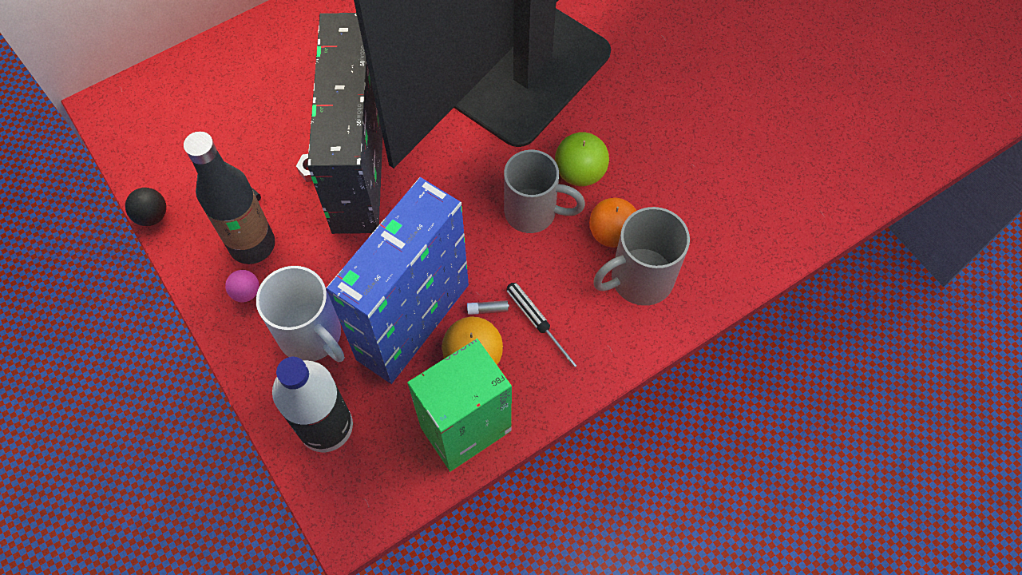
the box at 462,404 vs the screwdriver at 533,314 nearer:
the box
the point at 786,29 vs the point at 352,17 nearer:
the point at 352,17
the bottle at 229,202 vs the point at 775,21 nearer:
the bottle at 229,202
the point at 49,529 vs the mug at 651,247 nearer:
the mug at 651,247
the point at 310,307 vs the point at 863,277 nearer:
the point at 310,307
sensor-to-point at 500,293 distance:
46.8in
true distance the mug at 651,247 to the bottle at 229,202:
20.2in
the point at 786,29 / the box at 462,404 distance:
30.4in
